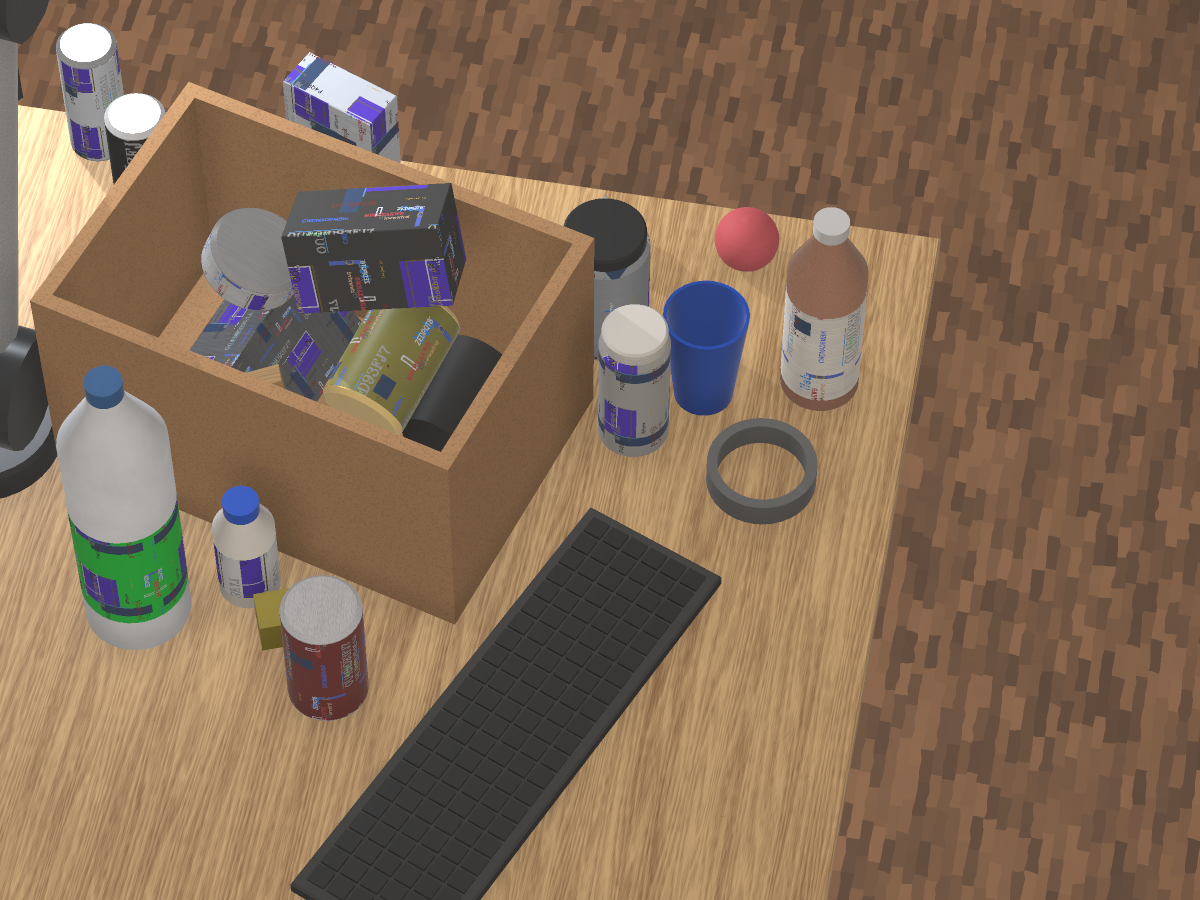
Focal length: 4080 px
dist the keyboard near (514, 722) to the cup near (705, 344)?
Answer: roughly 0.40 m
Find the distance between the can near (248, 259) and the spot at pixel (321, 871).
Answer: roughly 0.52 m
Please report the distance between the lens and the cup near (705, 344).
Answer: roughly 3.51 m
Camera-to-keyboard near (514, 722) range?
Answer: roughly 3.31 m
